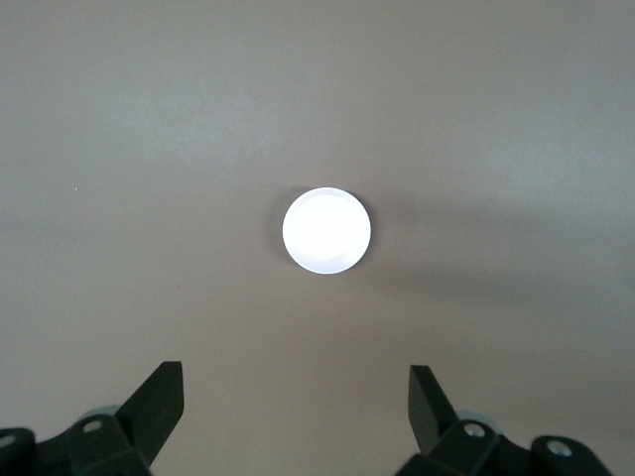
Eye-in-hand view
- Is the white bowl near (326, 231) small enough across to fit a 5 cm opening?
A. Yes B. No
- B. No
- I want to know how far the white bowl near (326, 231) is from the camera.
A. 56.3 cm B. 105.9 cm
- A. 56.3 cm
